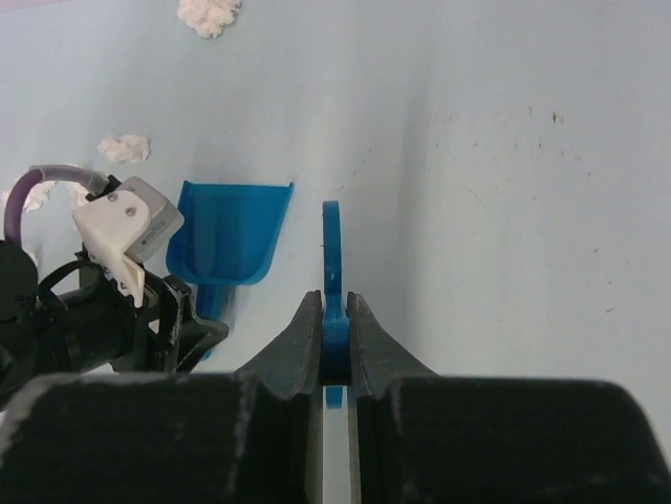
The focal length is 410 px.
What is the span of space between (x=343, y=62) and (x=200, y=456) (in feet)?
1.541

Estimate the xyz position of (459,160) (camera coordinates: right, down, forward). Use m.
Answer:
(0.112, -0.088, 0.382)

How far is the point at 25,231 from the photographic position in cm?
51.4

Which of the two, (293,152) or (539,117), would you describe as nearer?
(539,117)

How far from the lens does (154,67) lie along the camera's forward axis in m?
0.520

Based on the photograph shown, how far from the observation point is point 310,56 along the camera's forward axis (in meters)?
0.458

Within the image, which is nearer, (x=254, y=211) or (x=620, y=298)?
(x=620, y=298)

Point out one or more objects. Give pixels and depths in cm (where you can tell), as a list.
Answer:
- blue brush [332,247]
- dustpan [233,233]: 42.7 cm

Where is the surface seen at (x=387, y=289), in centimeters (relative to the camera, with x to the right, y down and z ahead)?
(4.3, 3.1, 37.2)

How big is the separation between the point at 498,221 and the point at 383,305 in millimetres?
126

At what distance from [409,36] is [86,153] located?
0.418m

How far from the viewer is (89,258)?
28.5 centimetres

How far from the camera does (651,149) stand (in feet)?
1.115

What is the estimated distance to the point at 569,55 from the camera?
1.241ft

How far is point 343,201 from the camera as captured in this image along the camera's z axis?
1.325ft

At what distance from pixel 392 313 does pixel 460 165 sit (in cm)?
15.1

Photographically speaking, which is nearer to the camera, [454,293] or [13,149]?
[454,293]

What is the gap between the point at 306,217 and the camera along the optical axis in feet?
1.346
